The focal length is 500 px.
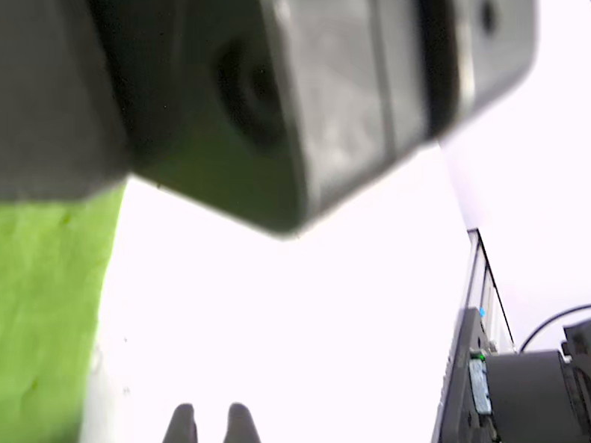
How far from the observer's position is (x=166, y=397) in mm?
129

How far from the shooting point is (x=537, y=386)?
15.43 inches

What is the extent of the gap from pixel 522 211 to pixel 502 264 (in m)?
0.078

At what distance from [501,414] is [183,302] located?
324 mm

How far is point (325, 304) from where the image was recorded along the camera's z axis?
0.226 metres

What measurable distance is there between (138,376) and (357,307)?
0.500ft

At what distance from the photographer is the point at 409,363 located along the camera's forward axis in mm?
315

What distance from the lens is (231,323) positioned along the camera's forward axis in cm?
16.1

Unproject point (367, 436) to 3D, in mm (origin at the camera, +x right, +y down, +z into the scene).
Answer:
(28, 83, 235)

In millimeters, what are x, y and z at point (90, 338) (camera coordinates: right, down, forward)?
(-40, 21, 97)

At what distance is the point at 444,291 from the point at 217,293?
1.067 feet

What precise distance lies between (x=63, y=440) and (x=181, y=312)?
5.1 centimetres

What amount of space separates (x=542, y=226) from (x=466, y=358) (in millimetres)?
346

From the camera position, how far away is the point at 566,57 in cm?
59.0

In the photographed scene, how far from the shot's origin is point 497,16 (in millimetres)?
42

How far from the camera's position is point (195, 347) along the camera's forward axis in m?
0.142

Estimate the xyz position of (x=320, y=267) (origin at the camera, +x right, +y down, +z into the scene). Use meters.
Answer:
(0.009, 0.017, 0.231)

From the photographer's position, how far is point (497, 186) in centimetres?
68.1
